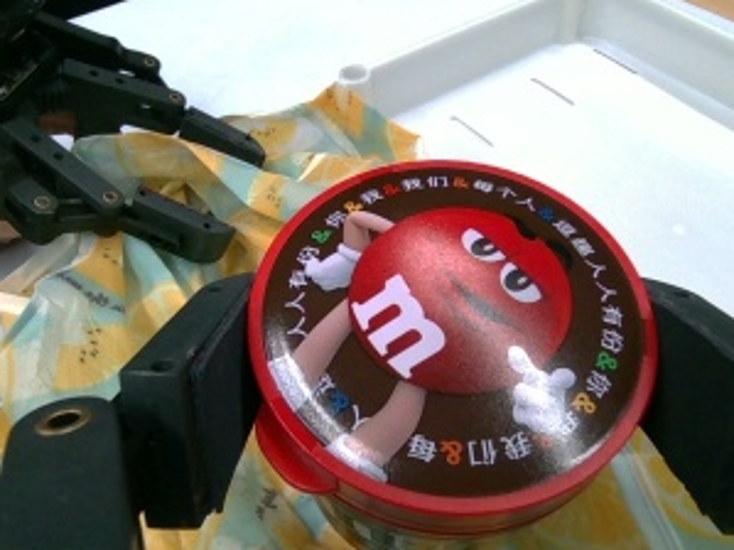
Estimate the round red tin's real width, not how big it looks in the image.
I'd put it at 2.5 inches.
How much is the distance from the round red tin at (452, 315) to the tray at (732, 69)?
Close to 11.7 inches.
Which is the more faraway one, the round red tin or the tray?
My answer is the tray.
